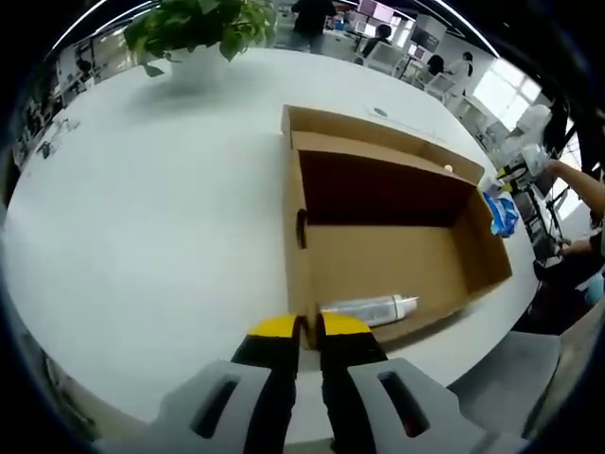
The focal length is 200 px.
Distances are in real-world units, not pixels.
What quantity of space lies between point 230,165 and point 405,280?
0.901 ft

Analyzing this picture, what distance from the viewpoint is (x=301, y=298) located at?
0.110 m

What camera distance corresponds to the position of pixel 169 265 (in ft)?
0.563

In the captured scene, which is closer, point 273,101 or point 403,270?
point 403,270

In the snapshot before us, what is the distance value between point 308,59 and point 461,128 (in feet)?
2.639

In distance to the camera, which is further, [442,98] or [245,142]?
[442,98]

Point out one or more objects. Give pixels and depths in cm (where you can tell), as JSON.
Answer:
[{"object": "blue packet", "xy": [503, 214]}, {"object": "potted green plant", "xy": [198, 33]}, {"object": "open cardboard shoe box", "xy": [397, 255], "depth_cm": 23.5}, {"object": "box lid", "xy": [378, 132], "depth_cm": 31.6}]

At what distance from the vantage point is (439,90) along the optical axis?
6.744 feet

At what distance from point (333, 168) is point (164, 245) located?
19.9cm

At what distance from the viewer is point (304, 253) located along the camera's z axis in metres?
0.119

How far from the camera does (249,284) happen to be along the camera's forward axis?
7.30 inches

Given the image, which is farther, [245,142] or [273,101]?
[273,101]

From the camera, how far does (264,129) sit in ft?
1.002

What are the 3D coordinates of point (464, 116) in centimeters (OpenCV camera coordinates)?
(352.2, -246.3, 299.4)

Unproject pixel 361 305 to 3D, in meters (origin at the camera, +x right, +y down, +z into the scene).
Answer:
(0.048, 0.074, 0.169)

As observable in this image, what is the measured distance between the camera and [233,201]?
225 millimetres

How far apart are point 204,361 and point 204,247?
0.120 m

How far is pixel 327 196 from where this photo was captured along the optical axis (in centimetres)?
21.0
